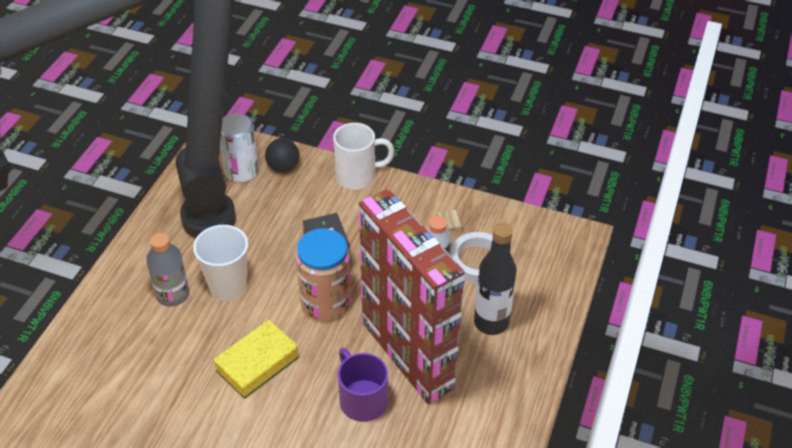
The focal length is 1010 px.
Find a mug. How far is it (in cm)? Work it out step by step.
Position in the image: (362, 380)
Edge pixels: (363, 353), (363, 421)
Size in pixels = 421 - 353 = 68 px
True size ≈ 10.5 cm
Depth = focal length · true size / size in pixels = 1010 · 10.5 / 68 = 156.0 cm
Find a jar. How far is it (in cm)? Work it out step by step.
Position in the image: (323, 274)
Edge pixels: (321, 228), (325, 320)
Size in pixels = √((325 - 321)² + (320 - 228)²) = 92 px
True size ≈ 15.9 cm
Depth = focal length · true size / size in pixels = 1010 · 15.9 / 92 = 174.6 cm
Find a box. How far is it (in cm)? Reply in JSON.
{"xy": [410, 294], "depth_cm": 146.8}
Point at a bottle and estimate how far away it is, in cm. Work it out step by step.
Position in the image: (167, 272)
Edge pixels: (149, 274), (183, 265)
Size in pixels = √((183 - 149)² + (274 - 265)²) = 35 px
True size ≈ 5.6 cm
Depth = focal length · true size / size in pixels = 1010 · 5.6 / 35 = 161.6 cm
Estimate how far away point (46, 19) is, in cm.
145.5
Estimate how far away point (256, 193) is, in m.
1.912
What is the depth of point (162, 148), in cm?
312.5
